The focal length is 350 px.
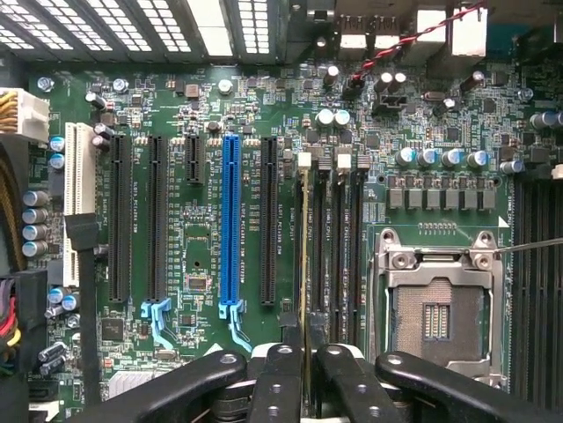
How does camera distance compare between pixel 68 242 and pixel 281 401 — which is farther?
pixel 68 242

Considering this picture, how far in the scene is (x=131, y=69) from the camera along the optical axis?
0.630ft

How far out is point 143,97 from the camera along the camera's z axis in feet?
0.631

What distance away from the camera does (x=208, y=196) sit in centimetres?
19.3

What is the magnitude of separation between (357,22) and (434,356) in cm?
18.3

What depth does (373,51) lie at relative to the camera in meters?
0.183

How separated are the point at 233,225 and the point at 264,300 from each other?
43 mm

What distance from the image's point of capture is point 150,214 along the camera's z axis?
0.604ft

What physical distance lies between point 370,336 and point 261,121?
0.440ft

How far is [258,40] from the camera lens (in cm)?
16.7

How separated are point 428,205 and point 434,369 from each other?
4.38 inches

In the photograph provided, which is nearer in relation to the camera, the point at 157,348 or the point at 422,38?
the point at 422,38

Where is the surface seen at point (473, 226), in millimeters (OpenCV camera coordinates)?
(109, 6, 194)

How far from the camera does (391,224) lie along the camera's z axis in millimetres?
194

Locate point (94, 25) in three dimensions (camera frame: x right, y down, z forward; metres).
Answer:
(-0.084, -0.086, 0.155)

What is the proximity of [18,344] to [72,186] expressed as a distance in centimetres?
8.2

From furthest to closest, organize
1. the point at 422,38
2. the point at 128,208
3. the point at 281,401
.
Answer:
the point at 128,208, the point at 422,38, the point at 281,401

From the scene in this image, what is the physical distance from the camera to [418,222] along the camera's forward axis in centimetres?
19.4

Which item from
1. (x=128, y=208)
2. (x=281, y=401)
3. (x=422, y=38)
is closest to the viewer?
(x=281, y=401)

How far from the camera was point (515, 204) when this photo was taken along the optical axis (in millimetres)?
194

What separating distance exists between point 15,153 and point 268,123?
135 mm

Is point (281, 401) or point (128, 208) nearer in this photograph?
point (281, 401)

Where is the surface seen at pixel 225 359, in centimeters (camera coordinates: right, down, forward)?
(-1.6, 4.1, 9.8)
